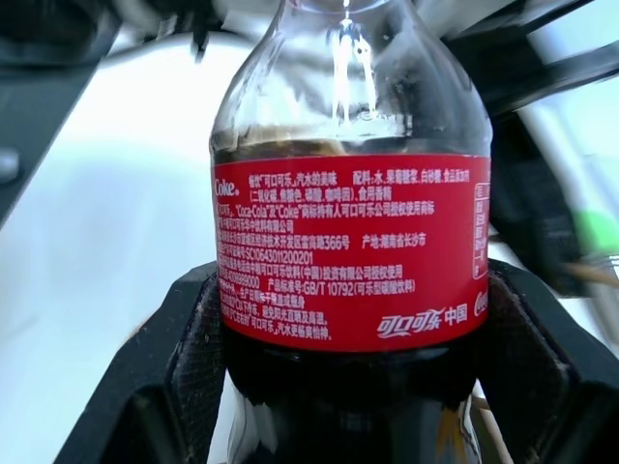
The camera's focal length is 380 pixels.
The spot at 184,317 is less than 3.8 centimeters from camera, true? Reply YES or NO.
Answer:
NO
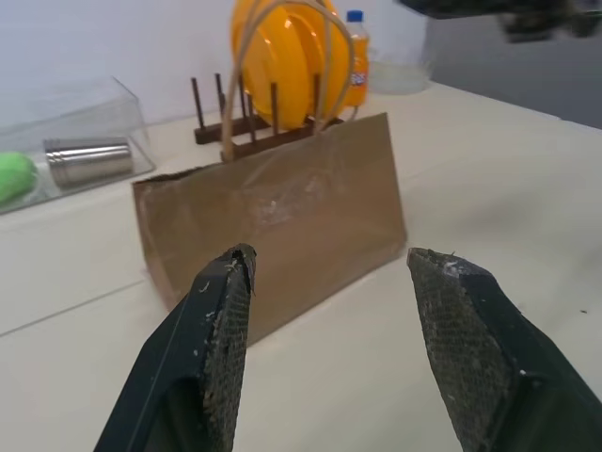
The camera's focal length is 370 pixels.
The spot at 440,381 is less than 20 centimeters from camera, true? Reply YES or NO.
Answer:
YES
